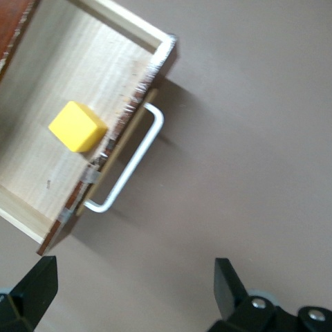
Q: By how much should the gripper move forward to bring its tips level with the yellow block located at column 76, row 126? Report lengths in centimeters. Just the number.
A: 19.4
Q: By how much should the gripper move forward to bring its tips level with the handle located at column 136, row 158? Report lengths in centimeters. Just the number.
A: 20.3
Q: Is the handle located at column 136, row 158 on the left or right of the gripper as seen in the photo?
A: left
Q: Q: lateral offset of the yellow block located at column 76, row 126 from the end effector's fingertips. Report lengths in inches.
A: 3.5 to the left
